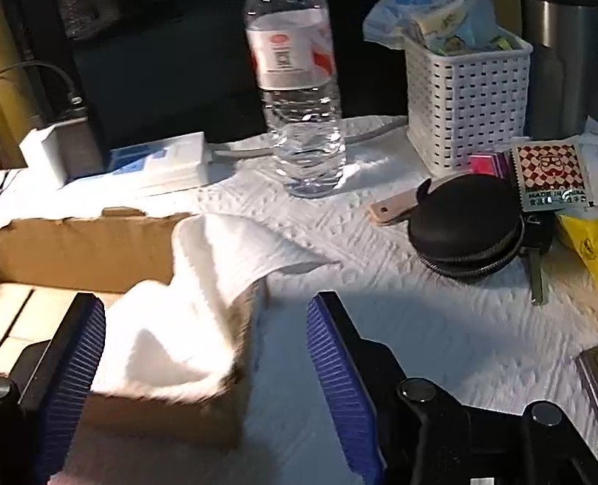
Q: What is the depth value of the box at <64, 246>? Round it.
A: About 0.30 m.
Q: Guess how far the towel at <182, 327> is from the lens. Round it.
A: Depth: 0.25 m.
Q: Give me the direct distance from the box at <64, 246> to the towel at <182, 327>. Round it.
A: approx 0.13 m
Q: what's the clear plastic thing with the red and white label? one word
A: Bottle
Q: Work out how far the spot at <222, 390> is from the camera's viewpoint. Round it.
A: 0.19 m from the camera.
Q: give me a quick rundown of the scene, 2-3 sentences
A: A cluttered table with a white textured cover, seen from between two gripper jaws. An open cardboard box with a white cloth draped over its edge is on the left, and a clear plastic bottle stands near the back. On the right there's a white woven-look basket stuffed with packets, a round black zip case, a key and some small wrappers.
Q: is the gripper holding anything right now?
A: No, jaws are open and empty
